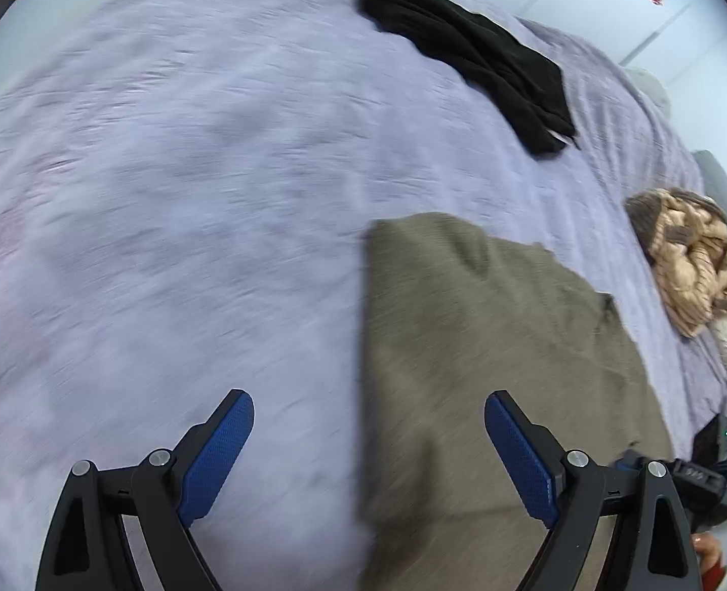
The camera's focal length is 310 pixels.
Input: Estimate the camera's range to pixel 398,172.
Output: About 20.3 centimetres from the camera.
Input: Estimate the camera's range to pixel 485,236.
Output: About 20.6 centimetres from the camera.
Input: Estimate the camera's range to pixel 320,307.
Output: About 15.2 centimetres from the camera.
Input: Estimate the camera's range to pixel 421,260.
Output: About 16.6 centimetres from the camera.
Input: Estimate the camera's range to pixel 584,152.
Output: About 52.1 centimetres from the camera.
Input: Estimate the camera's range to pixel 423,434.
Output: About 13.6 centimetres from the camera.
